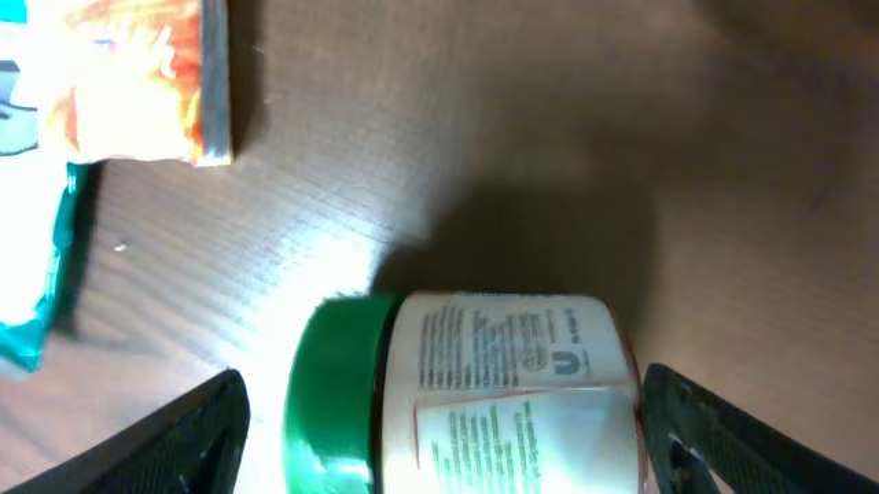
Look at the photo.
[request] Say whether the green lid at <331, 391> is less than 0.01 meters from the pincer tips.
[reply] No.
